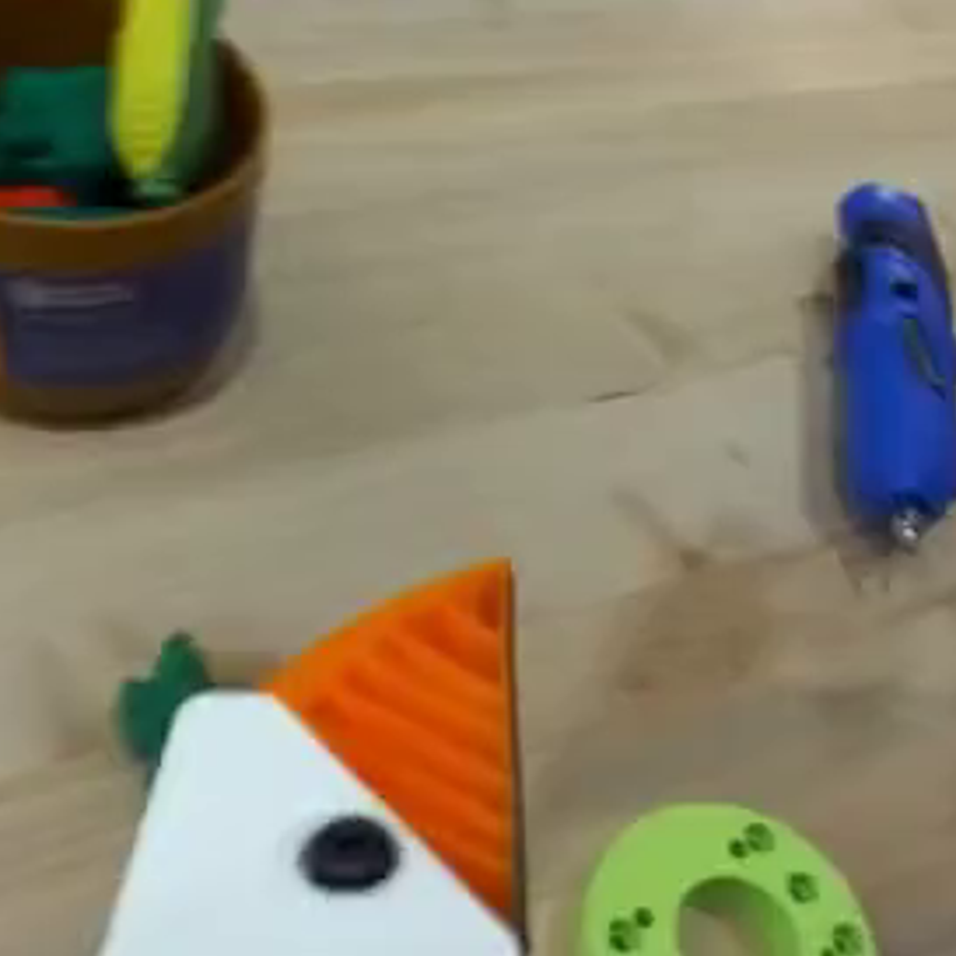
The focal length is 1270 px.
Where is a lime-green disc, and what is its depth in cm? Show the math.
Position in the image: (716, 859)
Endpoints: (587, 895), (853, 899)
Span in the image = √((853 - 587)² + (899 - 895)²) = 266 px
Real span ≈ 8.3 cm
Depth = focal length × real span / span in the image = 1270 × 8.3 / 266 = 39.6 cm
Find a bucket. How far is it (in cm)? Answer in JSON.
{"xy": [61, 316], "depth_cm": 42.7}
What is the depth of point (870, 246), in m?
0.582
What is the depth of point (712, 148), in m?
0.670
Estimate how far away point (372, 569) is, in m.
0.450
